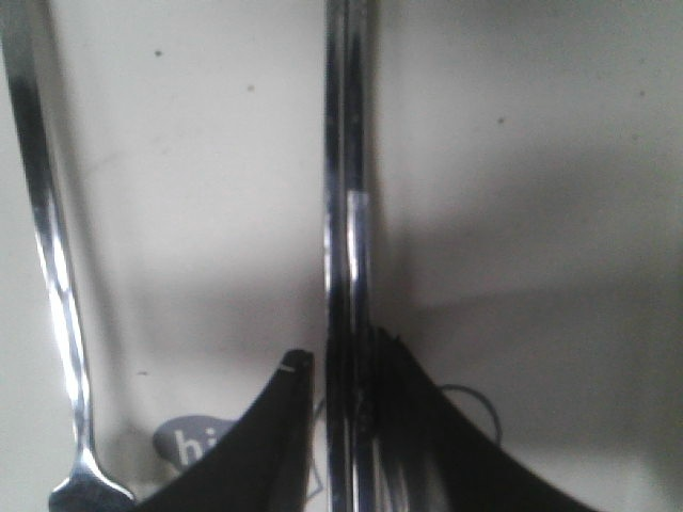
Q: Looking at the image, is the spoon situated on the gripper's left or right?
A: left
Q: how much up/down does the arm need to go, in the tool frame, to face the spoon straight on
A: down: 3.3 cm
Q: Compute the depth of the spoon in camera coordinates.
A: around 13.1 cm
